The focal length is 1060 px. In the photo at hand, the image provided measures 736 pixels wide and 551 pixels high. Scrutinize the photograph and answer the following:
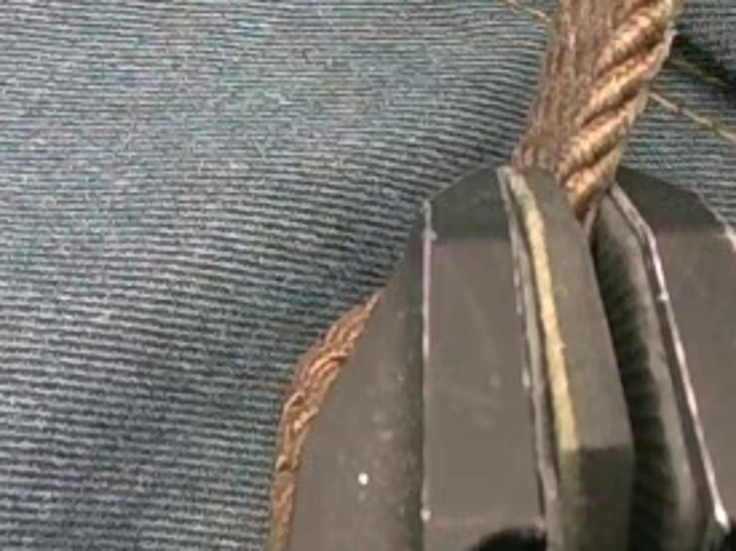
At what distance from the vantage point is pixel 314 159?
0.118 metres

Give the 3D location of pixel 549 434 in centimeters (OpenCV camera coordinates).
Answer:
(1.0, 0.9, 6.1)

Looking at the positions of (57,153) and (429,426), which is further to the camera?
(57,153)

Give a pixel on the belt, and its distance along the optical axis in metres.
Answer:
(638, 25), 0.078 metres

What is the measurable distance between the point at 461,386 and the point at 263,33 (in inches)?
2.94

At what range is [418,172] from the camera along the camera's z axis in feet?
0.381

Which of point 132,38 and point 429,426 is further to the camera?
point 132,38

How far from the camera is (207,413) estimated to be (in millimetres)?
109

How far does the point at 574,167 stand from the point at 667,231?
11mm

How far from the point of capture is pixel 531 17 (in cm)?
12.4

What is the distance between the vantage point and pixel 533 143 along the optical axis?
9.5cm

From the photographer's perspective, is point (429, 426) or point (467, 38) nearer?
point (429, 426)

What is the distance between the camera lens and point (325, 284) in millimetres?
112

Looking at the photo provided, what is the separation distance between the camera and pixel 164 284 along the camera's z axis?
11.3 cm

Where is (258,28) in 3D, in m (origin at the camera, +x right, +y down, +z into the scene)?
(-0.013, -0.030, 0.127)

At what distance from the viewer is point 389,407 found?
64 millimetres

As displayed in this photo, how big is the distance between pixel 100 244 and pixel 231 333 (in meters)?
0.018
